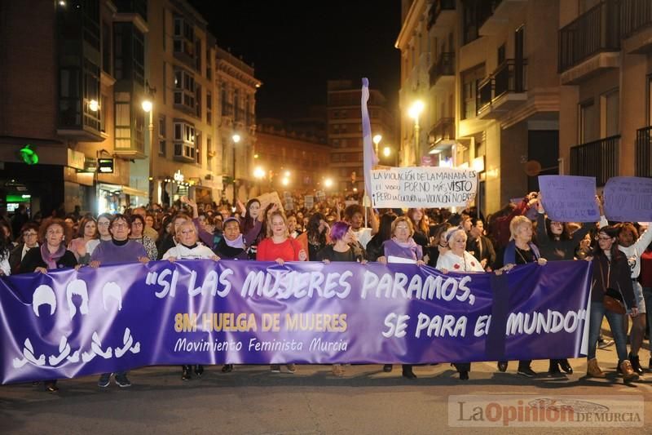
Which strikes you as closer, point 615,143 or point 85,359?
point 85,359

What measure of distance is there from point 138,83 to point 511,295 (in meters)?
31.2

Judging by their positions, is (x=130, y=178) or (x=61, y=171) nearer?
(x=61, y=171)

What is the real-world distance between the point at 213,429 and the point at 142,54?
34224 millimetres

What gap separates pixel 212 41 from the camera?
178 feet

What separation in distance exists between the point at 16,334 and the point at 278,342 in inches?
106

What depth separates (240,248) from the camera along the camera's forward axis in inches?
395

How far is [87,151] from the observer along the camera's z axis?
30812 millimetres

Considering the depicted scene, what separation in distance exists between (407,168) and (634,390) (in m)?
5.34

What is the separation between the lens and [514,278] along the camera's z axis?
336 inches

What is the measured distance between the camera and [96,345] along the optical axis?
7859 millimetres

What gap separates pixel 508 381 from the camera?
828 cm

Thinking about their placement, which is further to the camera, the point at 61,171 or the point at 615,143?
the point at 61,171

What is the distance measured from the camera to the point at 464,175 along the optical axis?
40.3ft

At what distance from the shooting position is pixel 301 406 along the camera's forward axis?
711 cm

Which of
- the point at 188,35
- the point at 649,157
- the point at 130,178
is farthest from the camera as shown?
the point at 188,35

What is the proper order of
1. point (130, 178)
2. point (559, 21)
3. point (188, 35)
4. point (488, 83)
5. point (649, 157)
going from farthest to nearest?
point (188, 35), point (130, 178), point (488, 83), point (559, 21), point (649, 157)

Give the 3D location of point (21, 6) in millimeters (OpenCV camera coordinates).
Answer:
(-10715, -7430, 26516)

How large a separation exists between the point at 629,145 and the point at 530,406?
1158cm

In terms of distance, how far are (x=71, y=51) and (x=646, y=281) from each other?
23.9 m

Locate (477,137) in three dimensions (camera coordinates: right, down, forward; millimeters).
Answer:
(6066, -3187, 30062)

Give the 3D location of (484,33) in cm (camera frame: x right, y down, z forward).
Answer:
(569, -662, 2706)

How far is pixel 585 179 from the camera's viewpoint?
379 inches
